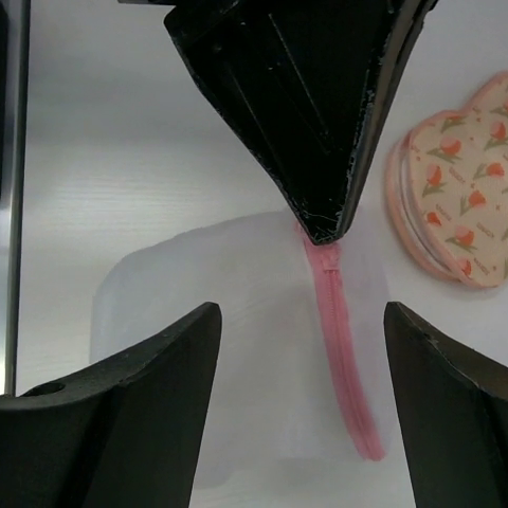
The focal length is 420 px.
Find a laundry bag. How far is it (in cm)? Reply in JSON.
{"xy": [259, 328], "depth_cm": 36.4}
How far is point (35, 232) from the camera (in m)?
0.337
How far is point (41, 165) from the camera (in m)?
0.353
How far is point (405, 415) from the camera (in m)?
0.126
